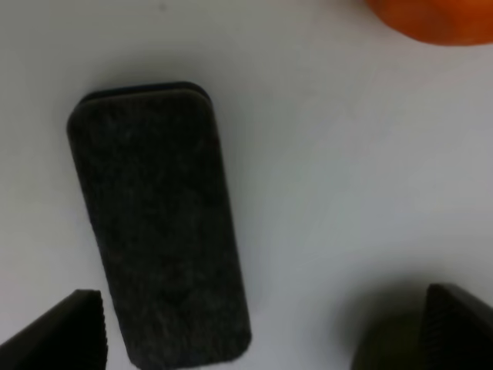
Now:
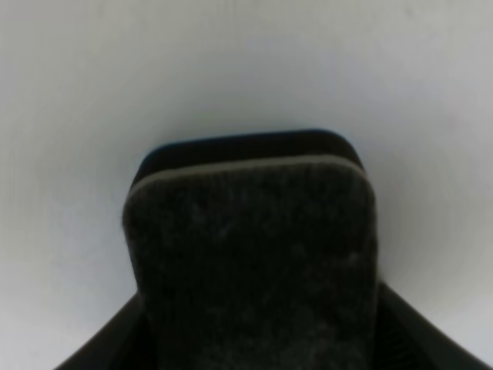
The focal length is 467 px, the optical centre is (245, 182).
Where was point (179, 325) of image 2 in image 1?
[121, 189]
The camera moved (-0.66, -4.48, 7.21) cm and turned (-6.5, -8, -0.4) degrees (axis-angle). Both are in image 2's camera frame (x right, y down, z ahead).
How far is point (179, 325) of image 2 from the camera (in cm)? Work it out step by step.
Match in image 1: (121, 189)
Lens distortion: small
With the camera's turn undone = (121, 189) rotated by (6.5, 8, 0.4) degrees = (189, 136)
Disparity in y = 136 - 325 = -189 px
Pixels from centre = 136 - 182 = -46 px
Depth = (focal length × move down - pixels from centre × move ahead) / disparity = (467 × (-4.48) - (-46) × 7.21) / (-189) = (-2092.16 - (-331.66)) / (-189) = -1760.5 / (-189) = 9.3 cm
